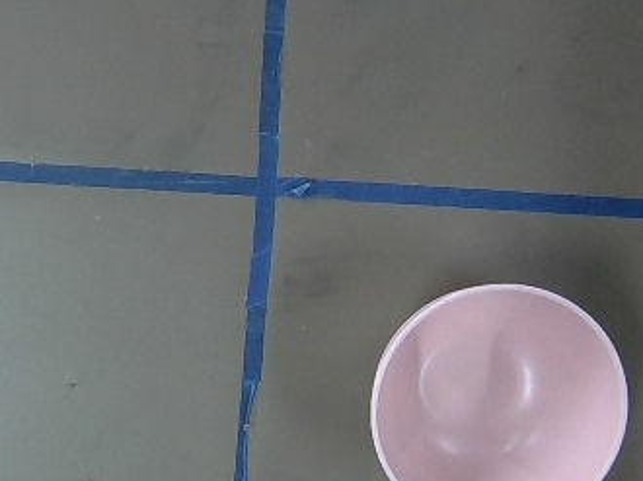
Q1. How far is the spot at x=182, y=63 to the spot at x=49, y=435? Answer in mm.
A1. 203 millimeters

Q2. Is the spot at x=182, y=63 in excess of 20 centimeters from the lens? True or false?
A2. True

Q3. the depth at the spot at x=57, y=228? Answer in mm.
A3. 448 millimeters

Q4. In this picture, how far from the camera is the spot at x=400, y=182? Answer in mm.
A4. 465 millimeters

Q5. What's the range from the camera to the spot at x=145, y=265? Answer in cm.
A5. 45.5 centimeters

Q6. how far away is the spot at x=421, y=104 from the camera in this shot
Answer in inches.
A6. 18.2 inches

